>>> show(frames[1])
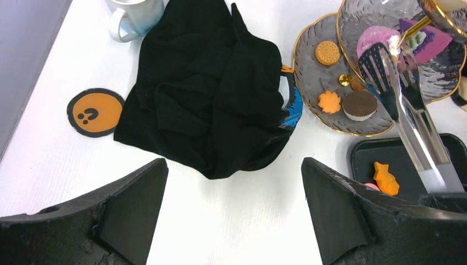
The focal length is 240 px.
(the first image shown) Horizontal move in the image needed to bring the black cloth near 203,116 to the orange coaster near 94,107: left.
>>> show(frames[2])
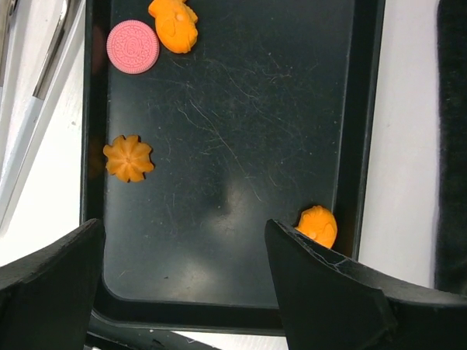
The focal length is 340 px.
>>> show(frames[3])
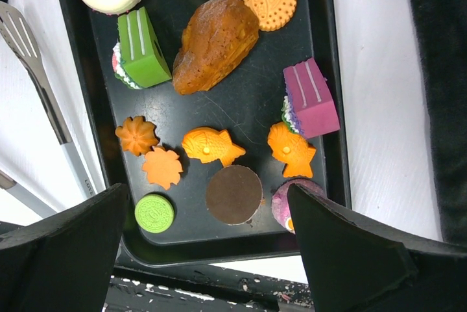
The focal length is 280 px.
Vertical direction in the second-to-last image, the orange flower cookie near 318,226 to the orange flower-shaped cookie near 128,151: up.
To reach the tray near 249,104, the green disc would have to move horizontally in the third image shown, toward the right.
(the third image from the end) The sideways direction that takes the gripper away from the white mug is right.
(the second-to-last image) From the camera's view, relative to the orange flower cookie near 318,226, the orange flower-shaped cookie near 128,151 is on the left.
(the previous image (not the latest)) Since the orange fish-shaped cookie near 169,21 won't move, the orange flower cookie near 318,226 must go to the left in the image to meet it.
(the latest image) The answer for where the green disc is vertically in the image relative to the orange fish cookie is down.
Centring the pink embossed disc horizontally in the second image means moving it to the right.
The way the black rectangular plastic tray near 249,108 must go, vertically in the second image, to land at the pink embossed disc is up.
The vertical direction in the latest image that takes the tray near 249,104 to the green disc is down.
